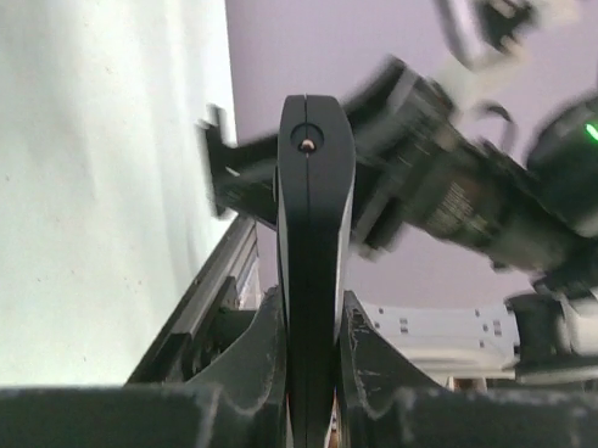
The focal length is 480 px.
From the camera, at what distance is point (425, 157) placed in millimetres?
233

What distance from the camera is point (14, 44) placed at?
23.0cm

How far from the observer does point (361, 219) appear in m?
0.251

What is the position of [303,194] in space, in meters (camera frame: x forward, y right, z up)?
(0.080, 0.001, 0.005)

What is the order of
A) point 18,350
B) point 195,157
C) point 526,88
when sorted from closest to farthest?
point 18,350, point 195,157, point 526,88

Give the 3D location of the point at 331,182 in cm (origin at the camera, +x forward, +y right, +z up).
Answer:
(8.1, 0.6, 0.7)

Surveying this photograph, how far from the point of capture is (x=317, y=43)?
73.8 cm

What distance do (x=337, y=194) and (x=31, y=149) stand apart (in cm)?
21.5

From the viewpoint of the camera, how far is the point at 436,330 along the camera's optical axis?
50.2cm

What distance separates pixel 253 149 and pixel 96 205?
0.107m

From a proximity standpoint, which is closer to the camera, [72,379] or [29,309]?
[29,309]

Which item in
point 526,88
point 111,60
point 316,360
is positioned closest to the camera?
point 316,360

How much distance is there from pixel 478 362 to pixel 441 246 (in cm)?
35.6

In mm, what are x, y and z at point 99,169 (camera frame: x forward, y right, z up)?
(310, -128, 35)

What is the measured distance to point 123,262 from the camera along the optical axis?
0.342m

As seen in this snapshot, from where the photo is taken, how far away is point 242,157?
0.934ft

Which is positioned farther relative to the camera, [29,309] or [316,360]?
[29,309]

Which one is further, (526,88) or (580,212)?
(526,88)

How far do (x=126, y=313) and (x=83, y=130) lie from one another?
132 millimetres

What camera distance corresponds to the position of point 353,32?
0.727m

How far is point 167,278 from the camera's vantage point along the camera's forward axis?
426mm

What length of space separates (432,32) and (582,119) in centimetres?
55.6

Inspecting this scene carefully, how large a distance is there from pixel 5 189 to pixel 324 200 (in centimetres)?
20.0
